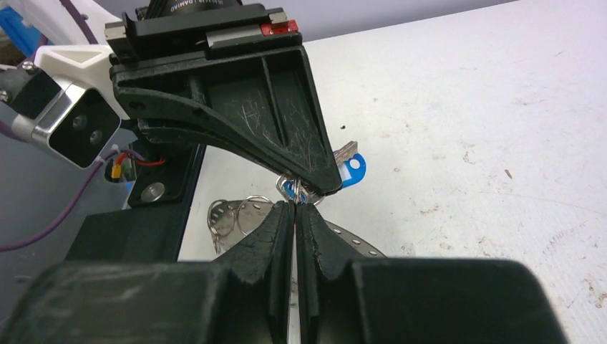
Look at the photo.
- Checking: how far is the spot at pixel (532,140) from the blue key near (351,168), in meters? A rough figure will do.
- 0.28 m
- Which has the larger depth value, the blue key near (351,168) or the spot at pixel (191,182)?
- the spot at pixel (191,182)
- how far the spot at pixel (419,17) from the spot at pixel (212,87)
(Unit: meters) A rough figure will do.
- 0.57 m
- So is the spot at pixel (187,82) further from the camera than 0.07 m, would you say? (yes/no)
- yes
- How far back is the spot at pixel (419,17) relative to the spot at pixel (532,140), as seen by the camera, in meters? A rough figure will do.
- 0.26 m
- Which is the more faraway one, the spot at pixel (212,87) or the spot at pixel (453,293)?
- the spot at pixel (212,87)
